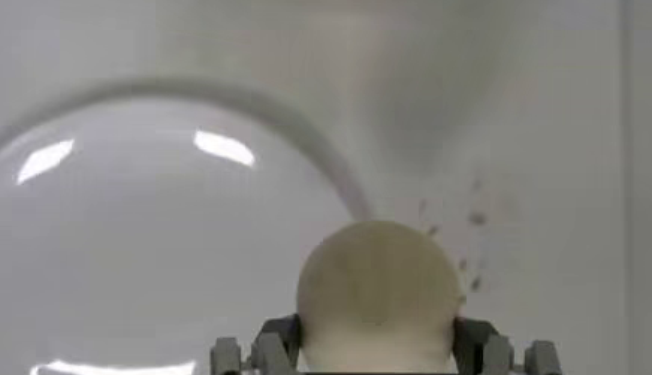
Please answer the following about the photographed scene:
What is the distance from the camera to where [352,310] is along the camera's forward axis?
21.3 centimetres

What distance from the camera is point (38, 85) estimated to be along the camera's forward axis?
0.36 metres

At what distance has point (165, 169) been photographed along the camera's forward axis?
36.6cm

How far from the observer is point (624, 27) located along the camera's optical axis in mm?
428

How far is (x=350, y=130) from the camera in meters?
0.39

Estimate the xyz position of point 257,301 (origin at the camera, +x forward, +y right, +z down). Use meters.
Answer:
(0.367, -0.050, 0.084)

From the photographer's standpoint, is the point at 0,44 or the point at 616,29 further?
the point at 616,29

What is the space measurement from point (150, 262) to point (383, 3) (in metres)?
0.27

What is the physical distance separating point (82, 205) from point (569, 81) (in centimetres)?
39.7

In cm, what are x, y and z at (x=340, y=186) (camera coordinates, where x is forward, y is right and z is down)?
(37.2, 1.1, -0.1)

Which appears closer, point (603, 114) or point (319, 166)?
point (319, 166)

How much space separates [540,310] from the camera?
393mm

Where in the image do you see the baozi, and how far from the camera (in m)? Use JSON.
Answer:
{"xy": [380, 296], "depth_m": 0.215}

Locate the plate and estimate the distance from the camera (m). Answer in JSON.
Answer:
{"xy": [108, 263], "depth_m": 0.357}

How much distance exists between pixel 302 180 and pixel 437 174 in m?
0.11

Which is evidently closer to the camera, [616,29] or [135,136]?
[135,136]

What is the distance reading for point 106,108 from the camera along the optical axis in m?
0.35

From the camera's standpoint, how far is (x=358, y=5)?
0.40 metres

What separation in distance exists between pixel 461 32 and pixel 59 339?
38.3cm
